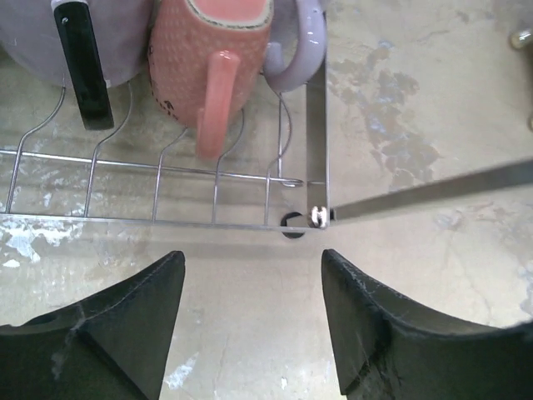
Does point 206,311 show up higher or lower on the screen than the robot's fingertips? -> Lower.
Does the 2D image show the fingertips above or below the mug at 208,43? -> Below.
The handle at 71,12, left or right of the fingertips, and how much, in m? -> Left: 0.072 m.
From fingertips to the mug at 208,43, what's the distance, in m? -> 0.099 m.
